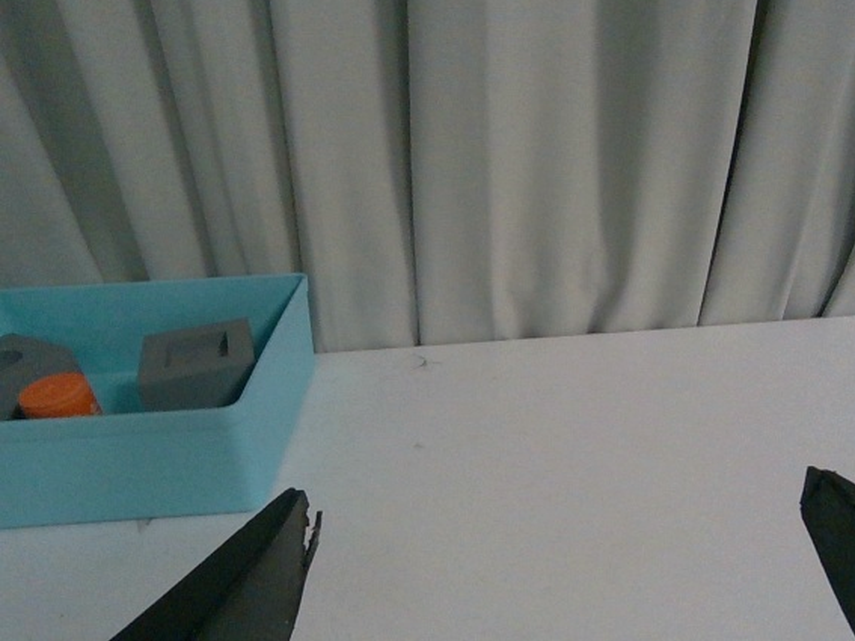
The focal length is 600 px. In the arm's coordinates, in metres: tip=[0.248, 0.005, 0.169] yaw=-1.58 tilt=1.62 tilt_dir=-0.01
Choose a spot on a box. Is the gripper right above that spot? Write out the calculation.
Box: at (128, 463)
Spot straight below the gripper: below the image
Offset right in the image ~ -0.263 m
Offset up in the image ~ 0.257 m
Image right, in the arm's axes = (cos(yaw), sin(yaw)) = (cos(-1.58), sin(-1.58)) = (-0.009, -1.000)
Image up, in the arm's axes = (-sin(yaw), cos(yaw)) = (1.000, -0.009)
Move = offset right * image right + offset up * image up = -0.263 * (-0.009, -1.000) + 0.257 * (1.000, -0.009) = (0.259, 0.261) m
New position = tip + move = (0.248, 0.005) + (0.259, 0.261) = (0.507, 0.266) m
Distance to move = sqrt(0.259**2 + 0.261**2) = 0.368 m
Lined up (within 0.02 m)? 0.368 >= 0.02, so no
